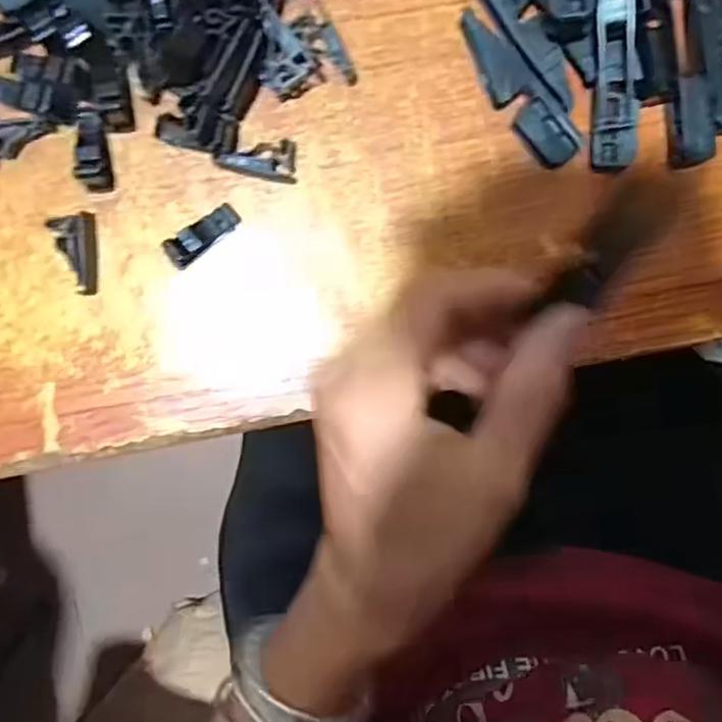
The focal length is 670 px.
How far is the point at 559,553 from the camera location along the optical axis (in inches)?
13.75

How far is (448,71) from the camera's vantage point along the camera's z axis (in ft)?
0.85

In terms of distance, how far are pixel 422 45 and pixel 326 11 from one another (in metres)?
0.04

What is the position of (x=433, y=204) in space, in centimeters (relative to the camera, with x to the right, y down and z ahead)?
(2.9, -6.2, 26.3)

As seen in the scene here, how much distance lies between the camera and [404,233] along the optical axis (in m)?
0.26

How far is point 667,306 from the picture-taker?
0.27 m

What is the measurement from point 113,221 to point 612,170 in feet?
0.64

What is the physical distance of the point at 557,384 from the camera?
19.0cm

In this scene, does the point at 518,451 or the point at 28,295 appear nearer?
the point at 518,451

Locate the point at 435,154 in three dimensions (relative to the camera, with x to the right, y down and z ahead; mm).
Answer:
(30, -81, 262)

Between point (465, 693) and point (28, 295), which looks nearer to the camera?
point (28, 295)

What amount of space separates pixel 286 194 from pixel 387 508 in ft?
0.44

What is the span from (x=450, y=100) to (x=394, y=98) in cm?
2.2

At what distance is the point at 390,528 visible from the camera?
191 millimetres

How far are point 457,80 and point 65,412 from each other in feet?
0.66

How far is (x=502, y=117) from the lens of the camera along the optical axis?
0.26 metres

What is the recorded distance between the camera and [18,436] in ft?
0.87

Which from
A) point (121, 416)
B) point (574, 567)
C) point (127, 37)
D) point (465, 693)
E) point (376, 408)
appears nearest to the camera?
point (376, 408)

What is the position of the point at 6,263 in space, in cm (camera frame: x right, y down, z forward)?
(-13.5, -3.7, 25.9)

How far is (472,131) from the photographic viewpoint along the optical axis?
26.1cm

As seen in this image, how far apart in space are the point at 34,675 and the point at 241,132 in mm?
825

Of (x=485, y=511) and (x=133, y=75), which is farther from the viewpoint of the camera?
(x=133, y=75)

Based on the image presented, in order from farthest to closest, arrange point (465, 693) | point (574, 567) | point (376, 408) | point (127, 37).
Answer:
point (574, 567), point (465, 693), point (127, 37), point (376, 408)
